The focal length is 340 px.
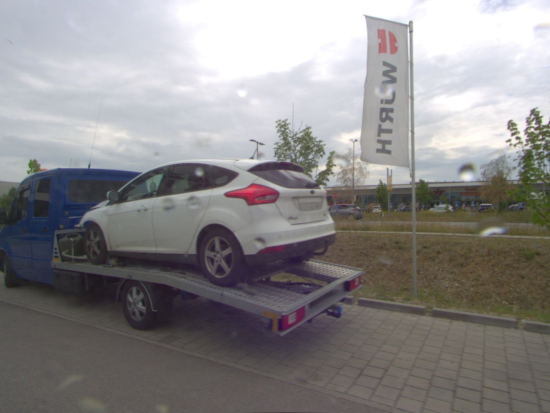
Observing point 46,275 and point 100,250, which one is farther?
point 46,275

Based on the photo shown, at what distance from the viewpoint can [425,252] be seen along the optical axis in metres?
11.5

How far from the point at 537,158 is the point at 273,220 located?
669 centimetres

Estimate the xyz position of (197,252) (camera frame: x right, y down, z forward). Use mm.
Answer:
(-906, 515, 3978)

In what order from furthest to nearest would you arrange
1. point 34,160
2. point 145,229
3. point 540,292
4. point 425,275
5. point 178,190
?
point 34,160, point 425,275, point 540,292, point 145,229, point 178,190

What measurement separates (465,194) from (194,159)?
84.1 meters

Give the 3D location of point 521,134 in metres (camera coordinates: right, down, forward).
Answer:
(5.48, -1.54, 7.39)

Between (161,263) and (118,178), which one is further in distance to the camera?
(118,178)

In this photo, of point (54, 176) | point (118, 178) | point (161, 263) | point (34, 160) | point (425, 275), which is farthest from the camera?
point (34, 160)

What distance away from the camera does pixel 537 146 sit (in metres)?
7.33

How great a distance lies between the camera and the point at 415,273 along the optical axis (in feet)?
36.0

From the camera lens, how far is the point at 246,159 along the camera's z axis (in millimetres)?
4121

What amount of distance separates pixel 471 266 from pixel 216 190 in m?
9.70

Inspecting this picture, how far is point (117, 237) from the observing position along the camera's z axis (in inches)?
193

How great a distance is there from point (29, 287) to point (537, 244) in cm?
1367

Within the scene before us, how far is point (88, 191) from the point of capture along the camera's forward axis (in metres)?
6.28

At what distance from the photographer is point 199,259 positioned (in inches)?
157

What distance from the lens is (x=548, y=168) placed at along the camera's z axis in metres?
7.39

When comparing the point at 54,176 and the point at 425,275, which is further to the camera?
the point at 425,275

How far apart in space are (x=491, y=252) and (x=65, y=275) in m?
11.3

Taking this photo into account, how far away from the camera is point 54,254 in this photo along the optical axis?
19.0ft

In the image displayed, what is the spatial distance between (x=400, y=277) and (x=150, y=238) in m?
8.94

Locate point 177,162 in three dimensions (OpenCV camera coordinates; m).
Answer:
(-1.28, -0.55, 4.47)
